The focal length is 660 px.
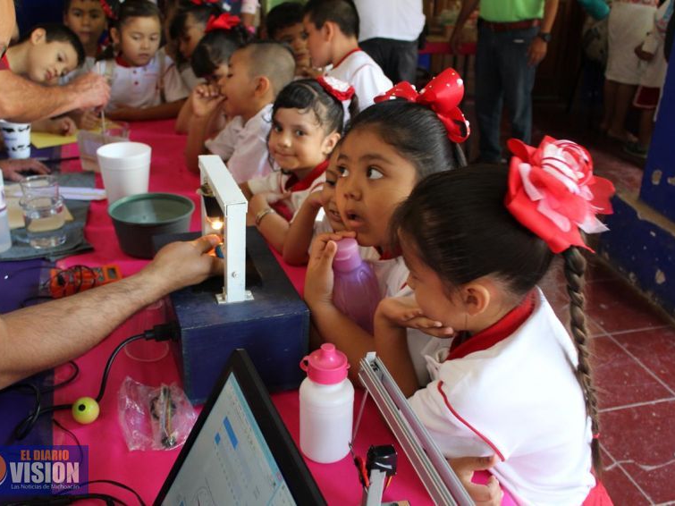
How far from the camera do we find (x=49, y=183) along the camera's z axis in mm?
1893

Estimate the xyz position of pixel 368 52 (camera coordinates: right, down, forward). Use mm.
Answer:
(192, -1230, 4063)

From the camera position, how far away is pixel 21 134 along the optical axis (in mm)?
2229

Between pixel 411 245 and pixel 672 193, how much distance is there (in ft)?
7.61

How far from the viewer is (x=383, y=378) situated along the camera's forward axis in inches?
30.3

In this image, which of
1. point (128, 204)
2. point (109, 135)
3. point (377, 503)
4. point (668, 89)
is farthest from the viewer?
point (668, 89)

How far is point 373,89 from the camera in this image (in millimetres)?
2876

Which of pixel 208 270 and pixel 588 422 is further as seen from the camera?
pixel 208 270

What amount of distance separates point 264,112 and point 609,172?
10.5 ft

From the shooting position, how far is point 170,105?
2842mm

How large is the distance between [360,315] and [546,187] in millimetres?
591

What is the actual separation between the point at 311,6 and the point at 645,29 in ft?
10.0

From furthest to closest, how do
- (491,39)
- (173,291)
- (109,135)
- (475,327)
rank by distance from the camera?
(491,39), (109,135), (173,291), (475,327)

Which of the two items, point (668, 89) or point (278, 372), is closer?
point (278, 372)

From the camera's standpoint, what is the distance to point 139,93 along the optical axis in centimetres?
313

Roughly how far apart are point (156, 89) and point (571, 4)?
4.44 metres

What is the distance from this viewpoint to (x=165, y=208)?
173 centimetres

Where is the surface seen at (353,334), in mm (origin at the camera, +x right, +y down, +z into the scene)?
(30, 152, 1233)

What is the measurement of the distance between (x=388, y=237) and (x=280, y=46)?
1.46 m

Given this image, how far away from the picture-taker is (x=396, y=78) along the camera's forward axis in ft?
13.8

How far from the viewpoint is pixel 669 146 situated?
2888 mm

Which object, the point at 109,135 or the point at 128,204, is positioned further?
the point at 109,135

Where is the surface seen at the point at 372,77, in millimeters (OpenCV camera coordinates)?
(153, -769, 2903)
